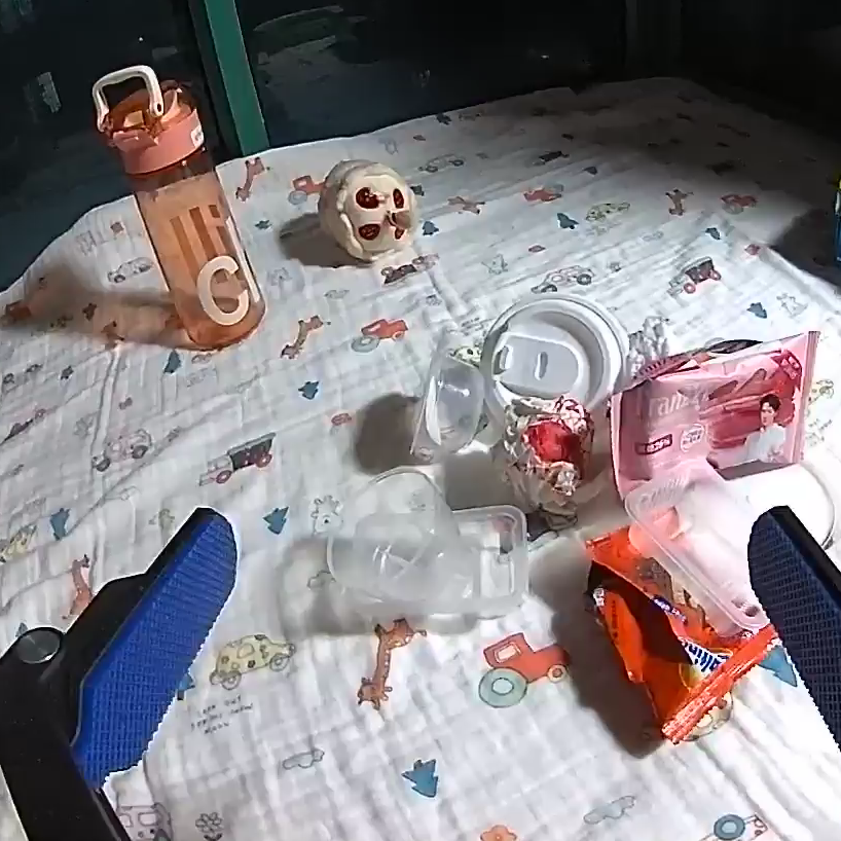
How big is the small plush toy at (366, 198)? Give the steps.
Actual span ~ 8.8 cm
Edges: (364, 260), (368, 162)
Span in pixels = sqrt((368 - 364)**2 + (260 - 162)**2) = 98 px
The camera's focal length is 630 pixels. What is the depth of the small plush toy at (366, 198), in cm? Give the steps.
Depth = focal length * actual span / span in pixels = 630 * 8.8 / 98 = 56.6 cm
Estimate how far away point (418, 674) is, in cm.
27.4
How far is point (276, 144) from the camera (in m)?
0.697
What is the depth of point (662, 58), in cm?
90.9
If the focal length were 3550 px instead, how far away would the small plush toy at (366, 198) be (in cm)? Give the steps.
Depth = focal length * actual span / span in pixels = 3550 * 8.8 / 98 = 318.8 cm
